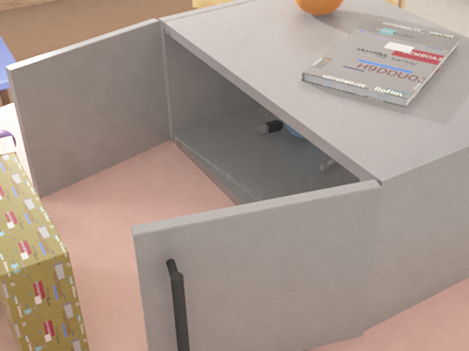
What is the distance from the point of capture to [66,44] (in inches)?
131.70

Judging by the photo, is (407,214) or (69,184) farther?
(69,184)

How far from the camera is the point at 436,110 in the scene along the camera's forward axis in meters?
0.72

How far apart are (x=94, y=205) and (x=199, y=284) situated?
1.176 ft

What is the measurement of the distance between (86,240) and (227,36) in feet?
1.07

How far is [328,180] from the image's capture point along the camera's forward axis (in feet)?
3.09

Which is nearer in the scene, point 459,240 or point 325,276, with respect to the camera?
point 325,276

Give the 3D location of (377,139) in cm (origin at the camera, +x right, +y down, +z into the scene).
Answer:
(14.3, -3.6, 67.7)

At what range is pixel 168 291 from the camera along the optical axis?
1.993 feet

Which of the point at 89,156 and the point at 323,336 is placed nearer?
the point at 323,336

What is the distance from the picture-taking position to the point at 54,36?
3431mm

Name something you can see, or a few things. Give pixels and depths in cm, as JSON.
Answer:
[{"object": "plug", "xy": [270, 126], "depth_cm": 104.0}]

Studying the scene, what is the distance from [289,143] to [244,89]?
0.798 ft

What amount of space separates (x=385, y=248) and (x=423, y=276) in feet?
0.31

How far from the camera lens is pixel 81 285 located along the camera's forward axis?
0.80 m

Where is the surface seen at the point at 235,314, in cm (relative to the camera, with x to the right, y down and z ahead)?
(0.1, 13.4, 64.9)

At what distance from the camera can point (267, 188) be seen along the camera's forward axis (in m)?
0.93

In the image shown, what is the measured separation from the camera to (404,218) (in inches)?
26.15
